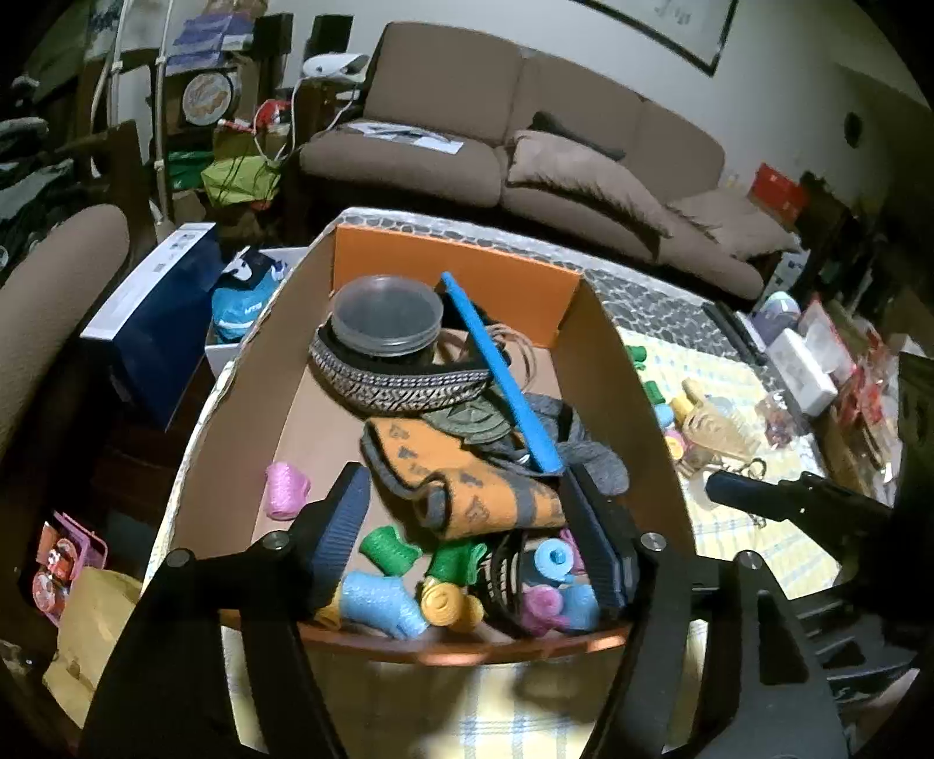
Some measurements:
- Which one is deeper in the image, the brown sofa at (576, 96) or the open cardboard box at (245, 403)?
[A] the brown sofa
[B] the open cardboard box
- [A]
- Which is nearer to the camera, would you say: the lidded jar at (384, 314) or the orange-and-grey folded cloth at (468, 484)?
[A] the lidded jar
[B] the orange-and-grey folded cloth
- [B]
- Would you say the lidded jar at (384, 314) is wider than 4 centimetres?
[A] Yes
[B] No
- [A]
- How far is the long blue stick at (501, 373) from where the picture was taken?
[A] 25.4 centimetres
[B] 36.9 centimetres
[C] 17.5 centimetres
[D] 12.0 centimetres
- [A]
